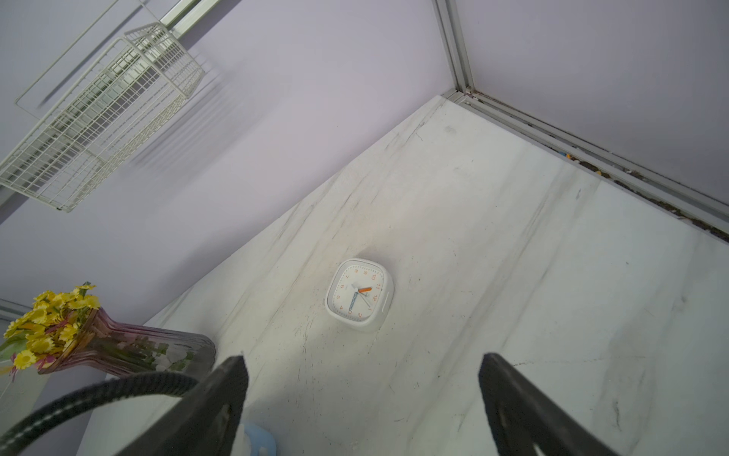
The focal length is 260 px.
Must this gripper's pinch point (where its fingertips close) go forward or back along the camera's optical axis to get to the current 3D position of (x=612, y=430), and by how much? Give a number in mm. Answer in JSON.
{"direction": "forward", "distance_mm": 121}

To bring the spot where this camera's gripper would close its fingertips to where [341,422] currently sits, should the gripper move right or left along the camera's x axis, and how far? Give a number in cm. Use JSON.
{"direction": "left", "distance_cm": 2.4}

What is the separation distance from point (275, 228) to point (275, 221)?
0.088 ft

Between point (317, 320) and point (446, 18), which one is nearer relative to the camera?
point (317, 320)

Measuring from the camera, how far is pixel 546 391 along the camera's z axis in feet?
0.81

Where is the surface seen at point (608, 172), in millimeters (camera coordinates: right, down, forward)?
(327, -61, 335)

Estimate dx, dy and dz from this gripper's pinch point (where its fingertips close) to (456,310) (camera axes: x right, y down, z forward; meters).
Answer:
(0.125, 0.055, 0.235)

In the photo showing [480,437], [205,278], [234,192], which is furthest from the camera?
[205,278]

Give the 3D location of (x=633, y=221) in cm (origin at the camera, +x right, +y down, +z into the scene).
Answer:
(30.9, 0.0, 28.7)

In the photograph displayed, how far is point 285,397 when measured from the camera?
384 mm

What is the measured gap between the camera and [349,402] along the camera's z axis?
0.33 meters

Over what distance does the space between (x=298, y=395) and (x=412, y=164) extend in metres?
0.43

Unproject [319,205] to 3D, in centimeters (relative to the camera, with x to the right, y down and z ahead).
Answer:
(-9.7, -3.9, 61.7)

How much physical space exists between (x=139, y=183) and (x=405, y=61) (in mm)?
637

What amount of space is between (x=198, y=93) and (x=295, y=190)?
27.4 cm

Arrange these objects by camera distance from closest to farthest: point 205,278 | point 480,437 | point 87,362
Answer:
1. point 480,437
2. point 87,362
3. point 205,278

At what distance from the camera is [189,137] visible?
533mm

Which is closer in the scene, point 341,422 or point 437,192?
point 341,422

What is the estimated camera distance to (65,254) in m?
0.59

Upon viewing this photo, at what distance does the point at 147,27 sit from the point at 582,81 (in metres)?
0.66

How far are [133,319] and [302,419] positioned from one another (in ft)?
2.31

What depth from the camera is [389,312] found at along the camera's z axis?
376 mm

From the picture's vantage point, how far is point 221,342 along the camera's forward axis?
523mm

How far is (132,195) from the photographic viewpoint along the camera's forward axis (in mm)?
565

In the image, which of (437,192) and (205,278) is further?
(205,278)

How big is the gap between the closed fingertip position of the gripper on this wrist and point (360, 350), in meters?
0.30

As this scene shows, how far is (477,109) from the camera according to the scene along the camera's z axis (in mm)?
531
